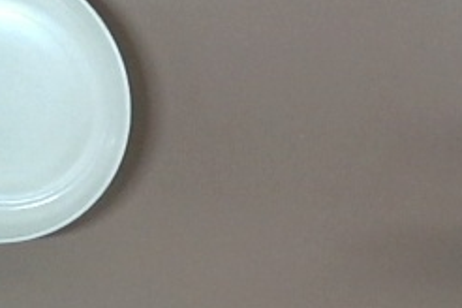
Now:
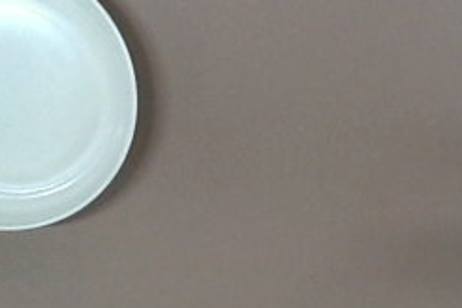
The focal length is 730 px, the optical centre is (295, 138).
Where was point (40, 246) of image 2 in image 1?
[30, 260]
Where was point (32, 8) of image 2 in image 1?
[21, 11]
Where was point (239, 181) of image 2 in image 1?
[237, 191]
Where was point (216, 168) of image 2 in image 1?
[214, 178]
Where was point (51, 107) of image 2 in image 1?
[41, 115]
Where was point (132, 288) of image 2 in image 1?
[126, 303]
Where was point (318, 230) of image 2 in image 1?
[320, 242]
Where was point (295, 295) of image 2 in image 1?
out of view
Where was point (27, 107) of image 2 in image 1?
[16, 115]
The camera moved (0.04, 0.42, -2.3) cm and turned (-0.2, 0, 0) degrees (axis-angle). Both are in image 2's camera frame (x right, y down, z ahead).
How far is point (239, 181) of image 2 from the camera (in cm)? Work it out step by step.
Same point in image 1: (237, 191)
Lens distortion: small
Corrected for the turn = (237, 191) rotated by (0.2, 0, 0) degrees = (237, 188)
Parallax in y = 188 − 181 = 7 px, too small to triangulate
Estimated depth ≈ 54.1 cm
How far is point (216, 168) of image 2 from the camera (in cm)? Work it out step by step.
Same point in image 1: (214, 178)
Lens distortion: small
Corrected for the turn = (214, 178) rotated by (0.2, 0, 0) degrees = (214, 175)
Parallax in y = 175 − 168 = 7 px, too small to triangulate
Estimated depth ≈ 53.9 cm
